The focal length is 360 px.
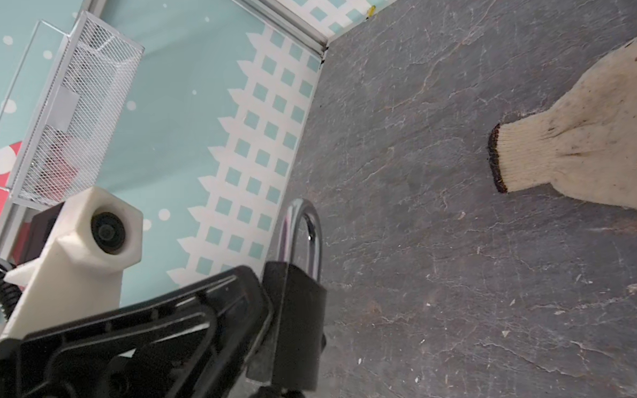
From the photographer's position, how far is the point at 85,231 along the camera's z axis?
144mm

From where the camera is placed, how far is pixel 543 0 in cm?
39.4

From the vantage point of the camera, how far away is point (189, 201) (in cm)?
68.0

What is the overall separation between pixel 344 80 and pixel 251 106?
20.9 centimetres

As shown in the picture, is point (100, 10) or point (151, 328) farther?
point (100, 10)

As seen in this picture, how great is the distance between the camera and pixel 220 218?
71.7 cm

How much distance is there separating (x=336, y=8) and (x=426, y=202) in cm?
47.4

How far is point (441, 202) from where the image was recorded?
407mm

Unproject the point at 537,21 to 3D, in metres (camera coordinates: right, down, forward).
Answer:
(0.214, -0.164, 0.391)

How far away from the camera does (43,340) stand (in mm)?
98

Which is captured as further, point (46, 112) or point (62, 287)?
point (46, 112)

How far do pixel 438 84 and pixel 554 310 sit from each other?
0.280m

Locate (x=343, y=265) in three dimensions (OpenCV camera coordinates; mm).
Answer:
(32, 86, 499)

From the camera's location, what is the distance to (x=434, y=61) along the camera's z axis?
0.489 m

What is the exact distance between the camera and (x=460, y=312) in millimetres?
348

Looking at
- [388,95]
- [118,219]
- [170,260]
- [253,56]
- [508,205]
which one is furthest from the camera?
[253,56]

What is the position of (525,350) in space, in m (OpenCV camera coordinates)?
(0.160, 0.111, 0.297)

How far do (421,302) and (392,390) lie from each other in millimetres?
89

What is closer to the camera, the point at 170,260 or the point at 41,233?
the point at 41,233

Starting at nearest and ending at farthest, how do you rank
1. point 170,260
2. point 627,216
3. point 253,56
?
point 627,216 < point 170,260 < point 253,56

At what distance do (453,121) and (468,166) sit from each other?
0.204 ft

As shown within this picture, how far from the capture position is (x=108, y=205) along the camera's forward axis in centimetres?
15.8

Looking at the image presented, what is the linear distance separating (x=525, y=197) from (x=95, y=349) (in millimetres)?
347
